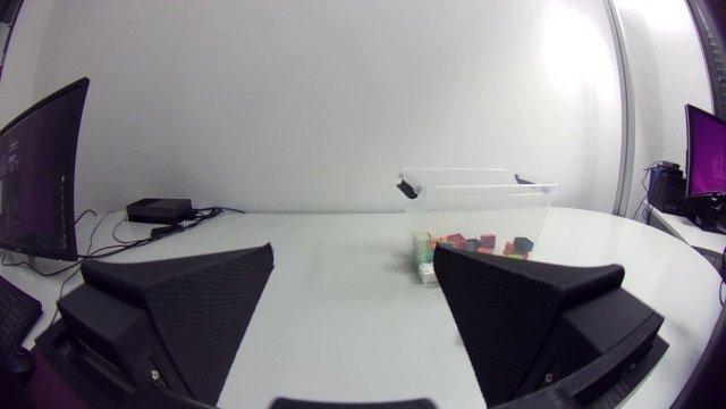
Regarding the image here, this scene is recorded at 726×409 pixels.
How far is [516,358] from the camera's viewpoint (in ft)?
0.15

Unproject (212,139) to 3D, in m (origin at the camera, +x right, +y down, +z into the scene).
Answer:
(-0.461, -0.152, 0.752)

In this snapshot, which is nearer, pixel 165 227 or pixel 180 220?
pixel 165 227

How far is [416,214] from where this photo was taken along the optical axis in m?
0.40

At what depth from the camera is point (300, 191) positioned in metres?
0.80

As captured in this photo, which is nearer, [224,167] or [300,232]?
[300,232]

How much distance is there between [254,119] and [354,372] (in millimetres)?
726

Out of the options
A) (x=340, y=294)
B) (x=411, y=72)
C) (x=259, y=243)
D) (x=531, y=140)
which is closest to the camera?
(x=340, y=294)

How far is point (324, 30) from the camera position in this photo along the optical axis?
69.3 cm

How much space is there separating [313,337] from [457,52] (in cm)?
86.1

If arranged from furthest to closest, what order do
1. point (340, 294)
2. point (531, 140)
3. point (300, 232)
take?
point (531, 140) → point (300, 232) → point (340, 294)

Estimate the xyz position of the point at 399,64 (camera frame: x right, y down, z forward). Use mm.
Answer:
(146, -373, 723)

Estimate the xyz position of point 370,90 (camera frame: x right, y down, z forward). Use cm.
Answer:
(5.4, -28.6, 73.8)

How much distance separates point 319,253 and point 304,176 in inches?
12.54

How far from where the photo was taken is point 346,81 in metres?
0.73

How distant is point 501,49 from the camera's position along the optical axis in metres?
0.71

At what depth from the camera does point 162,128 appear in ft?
2.41

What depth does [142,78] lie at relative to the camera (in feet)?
2.26

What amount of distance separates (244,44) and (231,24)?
10.3 centimetres

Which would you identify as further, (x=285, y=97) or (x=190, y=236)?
(x=285, y=97)

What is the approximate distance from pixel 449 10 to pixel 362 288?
2.860 ft

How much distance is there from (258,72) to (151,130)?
0.48 metres

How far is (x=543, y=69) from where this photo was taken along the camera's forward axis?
2.378 ft
